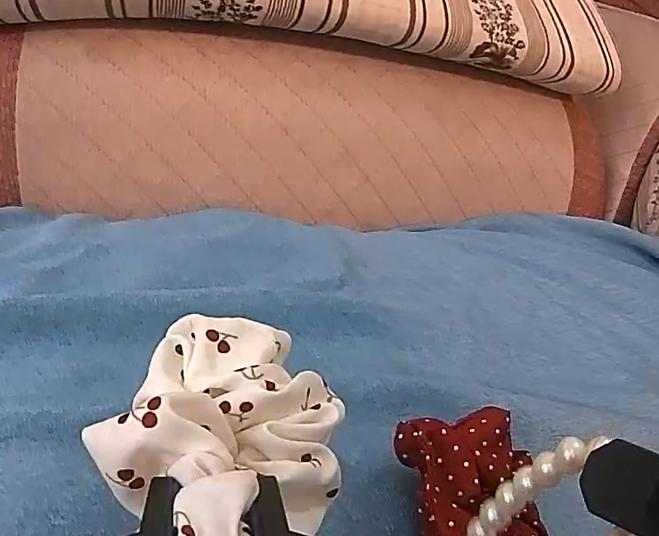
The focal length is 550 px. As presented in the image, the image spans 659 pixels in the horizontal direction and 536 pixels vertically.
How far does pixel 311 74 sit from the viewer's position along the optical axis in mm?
511

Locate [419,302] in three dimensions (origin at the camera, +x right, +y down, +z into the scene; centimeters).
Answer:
(6.7, 2.4, 39.8)

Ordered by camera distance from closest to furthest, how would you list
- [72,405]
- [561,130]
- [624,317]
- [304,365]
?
[72,405] < [304,365] < [624,317] < [561,130]

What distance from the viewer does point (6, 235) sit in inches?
14.87

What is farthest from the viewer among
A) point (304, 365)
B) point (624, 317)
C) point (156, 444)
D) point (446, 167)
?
point (446, 167)

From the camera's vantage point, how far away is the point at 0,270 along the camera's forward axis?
32.1 centimetres

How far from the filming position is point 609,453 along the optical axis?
0.375 ft

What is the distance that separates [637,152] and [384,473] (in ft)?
2.168

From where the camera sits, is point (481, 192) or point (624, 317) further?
point (481, 192)

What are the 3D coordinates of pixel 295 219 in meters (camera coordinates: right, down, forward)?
(-0.033, -0.048, 0.541)

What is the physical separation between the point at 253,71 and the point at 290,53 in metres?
0.042

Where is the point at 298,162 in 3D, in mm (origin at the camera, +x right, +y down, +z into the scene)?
(-27, -101, 521)

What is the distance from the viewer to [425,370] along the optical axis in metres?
0.320

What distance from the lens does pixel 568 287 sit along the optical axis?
19.16 inches

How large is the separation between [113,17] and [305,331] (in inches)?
13.28

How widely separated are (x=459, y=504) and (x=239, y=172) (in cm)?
38.8

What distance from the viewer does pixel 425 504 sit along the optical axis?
183 mm

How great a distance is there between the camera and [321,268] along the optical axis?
0.409m

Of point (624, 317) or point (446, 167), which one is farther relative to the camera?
point (446, 167)

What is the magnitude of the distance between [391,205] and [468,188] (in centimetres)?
9.8

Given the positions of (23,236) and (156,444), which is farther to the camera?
(23,236)

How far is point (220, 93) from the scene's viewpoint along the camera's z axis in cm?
48.3

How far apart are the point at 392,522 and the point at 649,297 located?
1.453 ft
